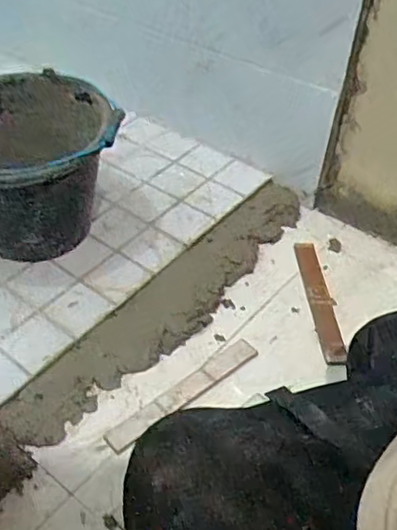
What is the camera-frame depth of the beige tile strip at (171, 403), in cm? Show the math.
Edge pixels: (108, 447), (250, 344)
True size across the view ≈ 23.6 cm
Size in the image = √((250 - 108)² + (447 - 344)²) = 175 px
Focal length ≈ 560 px
Distance from the camera = focal length × true size / size in the image = 560 × 23.6 / 175 = 75.5 cm
